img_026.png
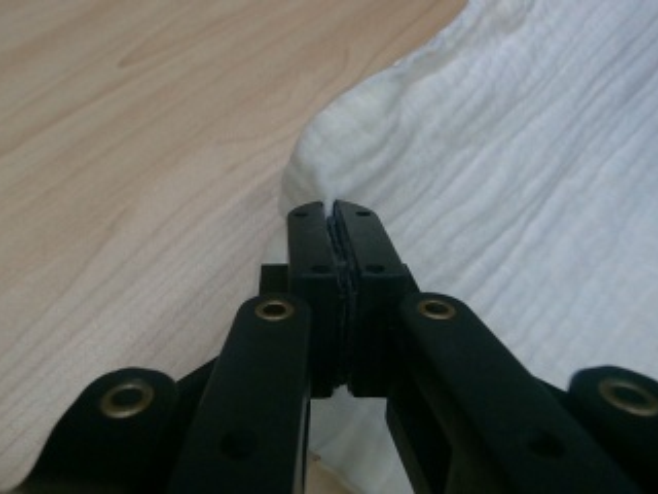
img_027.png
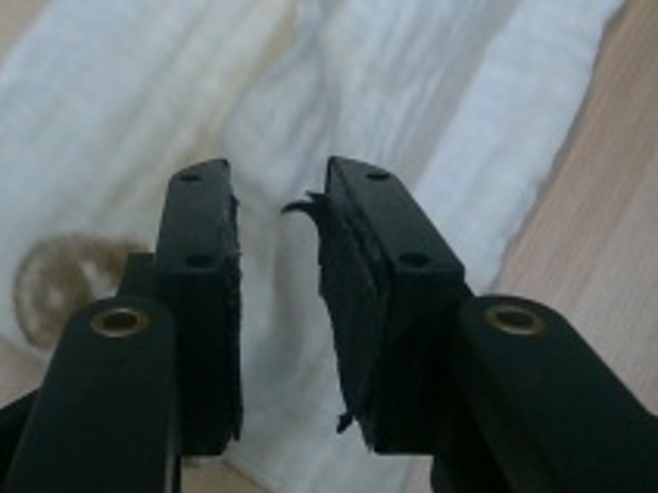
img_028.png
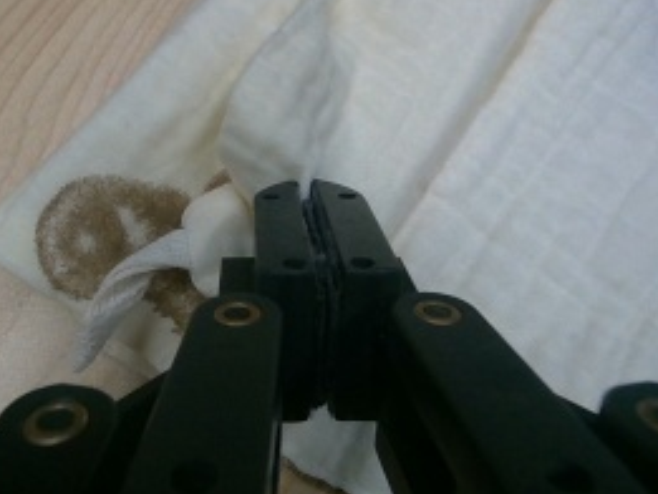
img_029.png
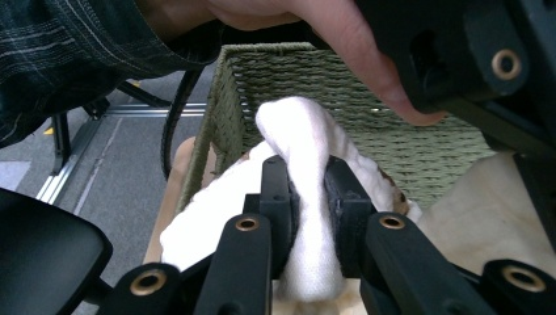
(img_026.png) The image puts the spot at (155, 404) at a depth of 0.058 meters.
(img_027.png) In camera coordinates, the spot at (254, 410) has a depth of 0.147 meters.
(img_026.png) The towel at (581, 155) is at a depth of 0.193 meters.
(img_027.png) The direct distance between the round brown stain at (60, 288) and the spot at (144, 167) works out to 0.029 meters.
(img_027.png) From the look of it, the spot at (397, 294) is 0.082 meters from the camera.
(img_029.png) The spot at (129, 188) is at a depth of 1.103 meters.
